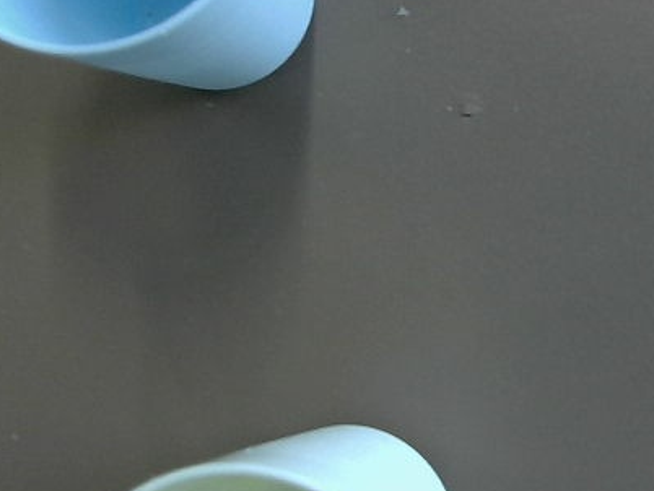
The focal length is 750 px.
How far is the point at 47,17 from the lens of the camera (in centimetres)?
18.4

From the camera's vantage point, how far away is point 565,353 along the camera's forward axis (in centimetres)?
20.6

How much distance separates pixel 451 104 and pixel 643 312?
79 millimetres

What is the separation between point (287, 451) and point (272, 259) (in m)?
0.05

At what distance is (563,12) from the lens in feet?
0.68

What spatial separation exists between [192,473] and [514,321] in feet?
0.31

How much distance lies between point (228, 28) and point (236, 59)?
2.6cm

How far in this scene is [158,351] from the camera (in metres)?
0.23

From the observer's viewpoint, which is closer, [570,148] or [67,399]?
[570,148]

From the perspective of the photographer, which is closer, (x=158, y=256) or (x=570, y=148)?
(x=570, y=148)

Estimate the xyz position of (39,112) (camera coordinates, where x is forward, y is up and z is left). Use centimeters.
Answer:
(23.8, 4.1, 8.9)

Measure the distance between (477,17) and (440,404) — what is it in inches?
4.37

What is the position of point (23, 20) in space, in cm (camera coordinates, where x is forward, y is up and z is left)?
(16.7, 4.9, 6.6)

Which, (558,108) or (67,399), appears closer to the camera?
(558,108)

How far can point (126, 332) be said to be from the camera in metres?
0.23

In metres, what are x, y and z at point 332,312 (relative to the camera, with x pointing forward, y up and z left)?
(0.219, -0.019, -0.002)

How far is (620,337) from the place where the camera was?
20.3cm

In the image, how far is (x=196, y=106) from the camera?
228 mm

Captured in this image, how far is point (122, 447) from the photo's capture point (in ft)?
0.76

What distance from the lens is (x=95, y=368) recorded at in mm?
233

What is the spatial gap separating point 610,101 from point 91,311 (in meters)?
0.16
